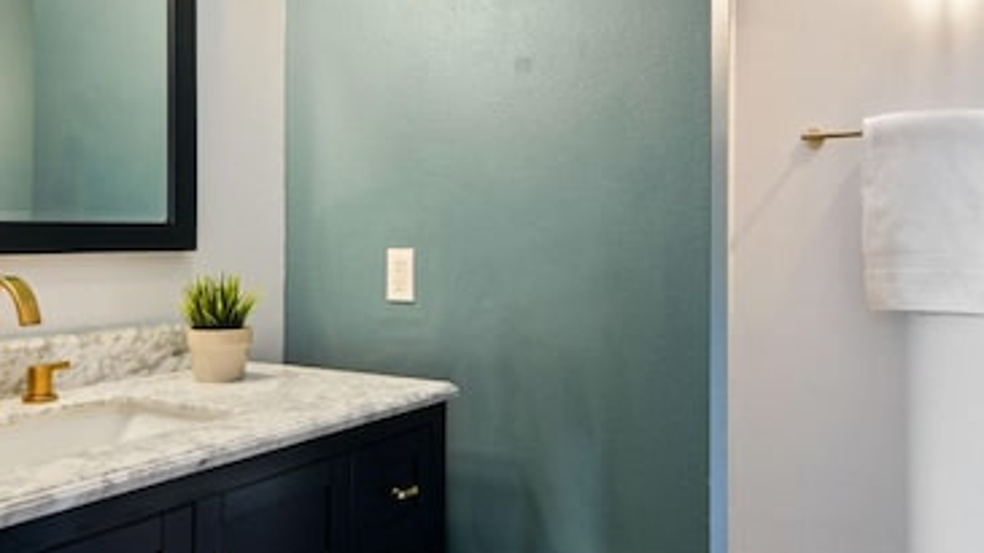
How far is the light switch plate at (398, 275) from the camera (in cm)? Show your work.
Endpoints: (400, 247), (400, 303)
Real size: about 12.6 cm
Size in pixels = 303 - 247 = 56 px
Focal length: about 930 px
Distance from the camera = focal length * real size / size in pixels = 930 * 12.6 / 56 = 209.2 cm
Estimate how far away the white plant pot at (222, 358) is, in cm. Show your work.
Endpoints: (187, 354), (249, 354)
Real size: about 11.8 cm
Size in pixels = 249 - 187 = 62 px
Distance from the camera = focal length * real size / size in pixels = 930 * 11.8 / 62 = 177.0 cm
